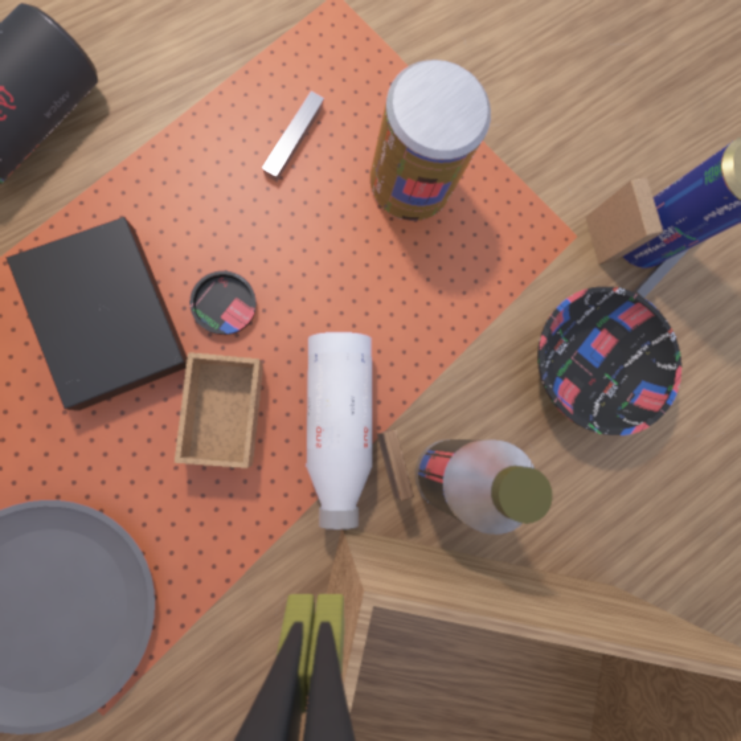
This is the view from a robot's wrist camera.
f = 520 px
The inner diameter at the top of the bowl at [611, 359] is 11 centimeters.
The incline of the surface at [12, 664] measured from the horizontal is 0°.
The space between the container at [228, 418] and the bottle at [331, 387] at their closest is 4 centimeters.
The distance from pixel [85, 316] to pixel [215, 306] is 9 centimeters.
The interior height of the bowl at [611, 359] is 3 centimeters.
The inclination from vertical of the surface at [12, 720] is 60°.
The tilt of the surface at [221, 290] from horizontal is 0°.
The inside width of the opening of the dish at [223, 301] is 5 centimeters.
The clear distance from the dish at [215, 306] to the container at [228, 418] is 2 centimeters.
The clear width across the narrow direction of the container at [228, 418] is 5 centimeters.
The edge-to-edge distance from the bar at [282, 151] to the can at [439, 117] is 6 centimeters.
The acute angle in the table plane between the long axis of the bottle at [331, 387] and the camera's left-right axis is 90°.
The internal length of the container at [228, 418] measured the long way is 7 centimeters.
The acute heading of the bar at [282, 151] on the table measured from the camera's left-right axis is 62°.
